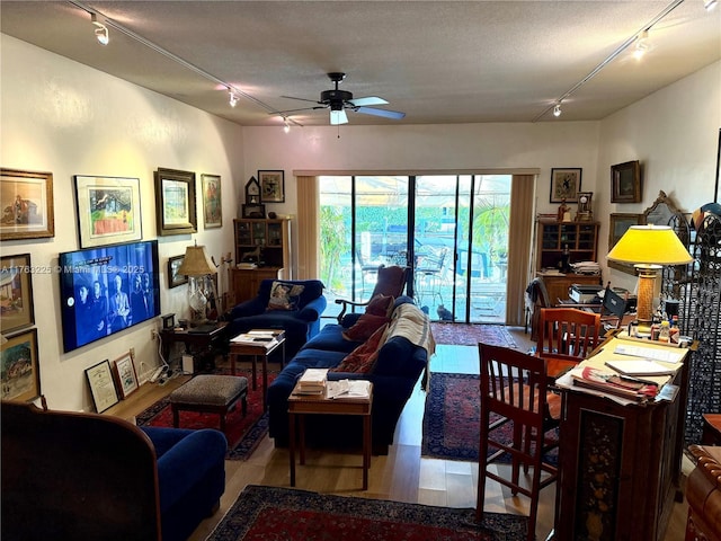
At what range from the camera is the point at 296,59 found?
11.9ft

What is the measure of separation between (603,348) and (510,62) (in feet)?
7.62

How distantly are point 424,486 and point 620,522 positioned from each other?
1.24m

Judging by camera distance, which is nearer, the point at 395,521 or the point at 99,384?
the point at 395,521

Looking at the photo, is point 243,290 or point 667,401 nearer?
point 667,401

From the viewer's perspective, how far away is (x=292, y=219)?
7.15 meters

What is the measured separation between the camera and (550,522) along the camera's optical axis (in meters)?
2.74

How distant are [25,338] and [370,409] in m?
2.49

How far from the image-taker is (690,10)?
2725mm

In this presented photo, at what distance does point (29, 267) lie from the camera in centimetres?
335

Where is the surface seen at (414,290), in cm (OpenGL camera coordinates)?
(84, -31, -733)

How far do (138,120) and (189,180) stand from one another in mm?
1059

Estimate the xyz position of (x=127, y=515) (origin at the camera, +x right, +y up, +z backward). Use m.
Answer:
(-0.97, -1.02, -1.95)

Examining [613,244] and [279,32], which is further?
[613,244]

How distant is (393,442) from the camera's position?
3.66 m

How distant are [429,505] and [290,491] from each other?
888mm

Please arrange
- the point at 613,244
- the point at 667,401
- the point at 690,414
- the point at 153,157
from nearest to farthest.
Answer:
1. the point at 667,401
2. the point at 690,414
3. the point at 153,157
4. the point at 613,244

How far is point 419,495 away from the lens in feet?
9.80

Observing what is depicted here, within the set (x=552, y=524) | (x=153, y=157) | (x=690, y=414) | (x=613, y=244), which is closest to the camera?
(x=552, y=524)

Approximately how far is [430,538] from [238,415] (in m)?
2.07

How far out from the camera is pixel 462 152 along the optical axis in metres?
6.75

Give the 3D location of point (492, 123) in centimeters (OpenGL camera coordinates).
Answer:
(187, 208, -664)

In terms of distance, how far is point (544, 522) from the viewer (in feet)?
9.00
